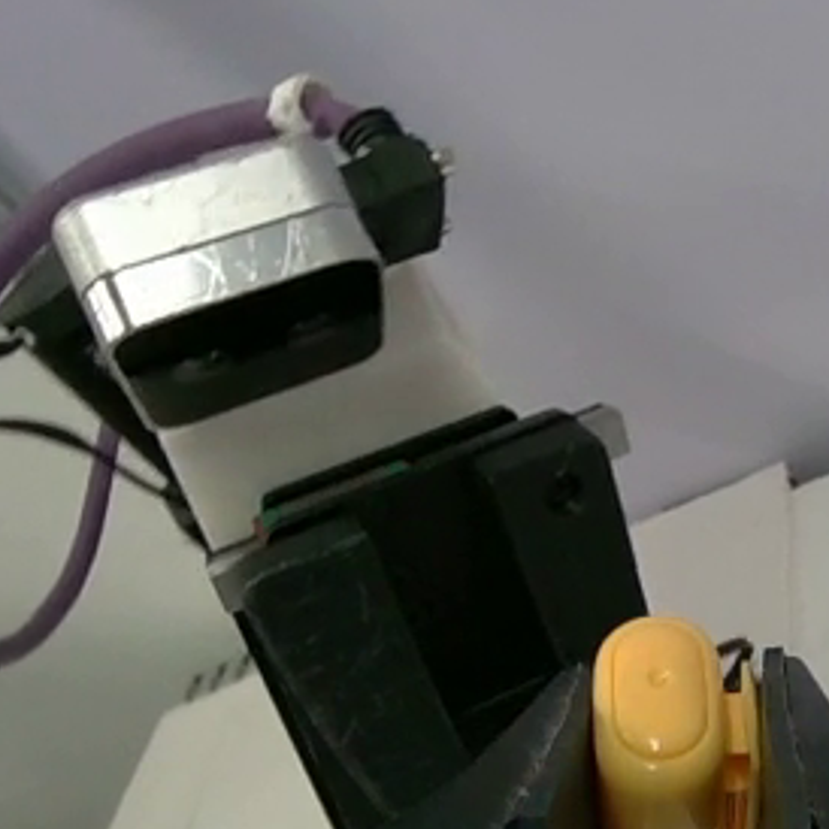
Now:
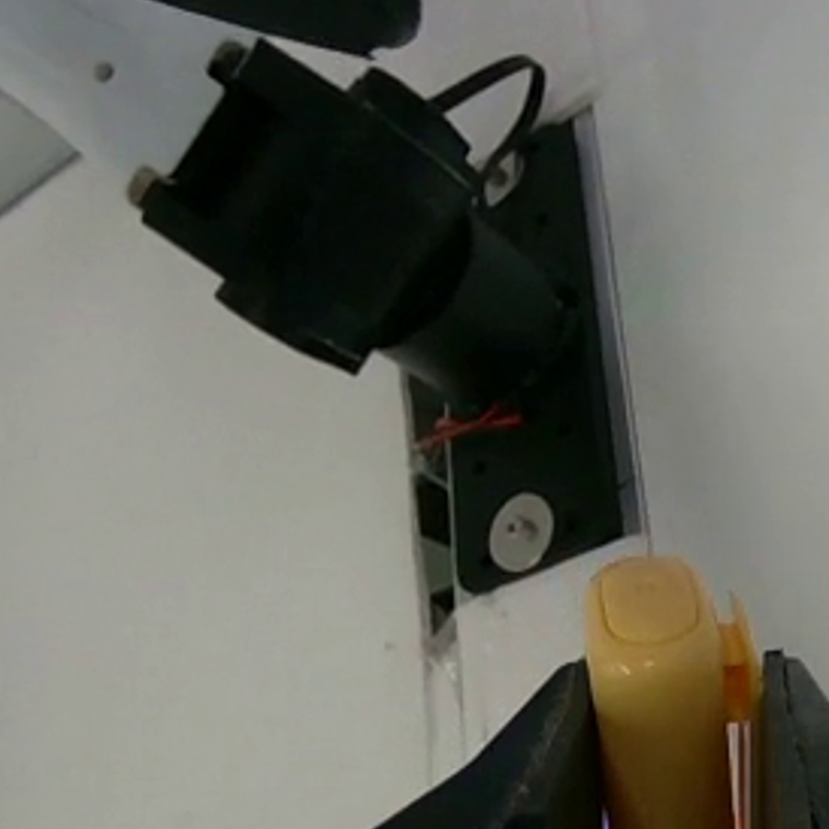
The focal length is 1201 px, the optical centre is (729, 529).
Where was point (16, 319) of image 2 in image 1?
[278, 741]
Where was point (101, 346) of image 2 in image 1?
hidden
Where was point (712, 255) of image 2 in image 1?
out of view
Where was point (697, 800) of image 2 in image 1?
on the gripper
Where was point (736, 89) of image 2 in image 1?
out of view
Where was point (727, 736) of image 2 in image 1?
on the gripper
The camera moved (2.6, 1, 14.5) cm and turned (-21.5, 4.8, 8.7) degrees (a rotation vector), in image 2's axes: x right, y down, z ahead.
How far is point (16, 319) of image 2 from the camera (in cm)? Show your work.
Same point in image 1: (278, 741)
Lens distortion: too large to triangulate
Depth by eye ≈ 72.4 cm
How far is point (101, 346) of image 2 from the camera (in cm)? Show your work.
Same point in image 1: hidden, so can't triangulate
Depth by eye ≈ 65.9 cm
